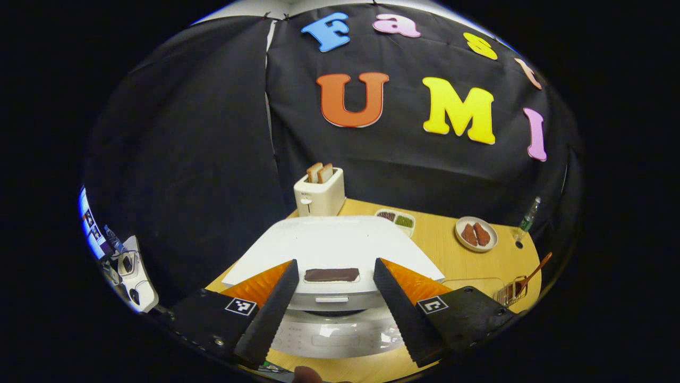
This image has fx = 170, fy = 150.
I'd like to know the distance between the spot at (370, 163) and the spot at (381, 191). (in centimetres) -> roughly 14.7 cm
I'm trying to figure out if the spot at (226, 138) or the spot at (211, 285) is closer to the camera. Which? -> Should be the spot at (211, 285).
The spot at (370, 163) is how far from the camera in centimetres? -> Approximately 67.9 cm.
